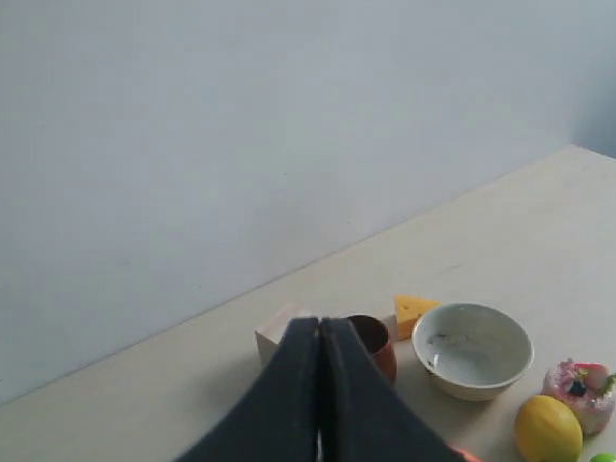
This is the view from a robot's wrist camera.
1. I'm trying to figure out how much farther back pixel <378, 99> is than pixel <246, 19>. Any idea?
About 15.0 cm
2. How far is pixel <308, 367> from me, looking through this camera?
About 9.3 cm
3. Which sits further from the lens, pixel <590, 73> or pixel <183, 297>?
Pixel <590, 73>
